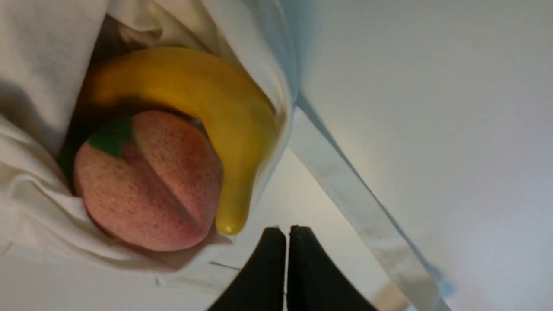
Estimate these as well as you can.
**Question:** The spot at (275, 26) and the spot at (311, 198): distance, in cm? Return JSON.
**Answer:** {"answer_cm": 11.5}

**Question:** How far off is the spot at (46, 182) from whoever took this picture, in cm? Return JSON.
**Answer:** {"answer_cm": 18.5}

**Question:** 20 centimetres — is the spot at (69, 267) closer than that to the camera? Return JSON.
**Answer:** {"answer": false}

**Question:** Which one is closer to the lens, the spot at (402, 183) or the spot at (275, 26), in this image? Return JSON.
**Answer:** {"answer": "spot at (275, 26)"}

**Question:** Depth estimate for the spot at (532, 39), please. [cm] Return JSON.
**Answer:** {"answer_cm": 20.9}

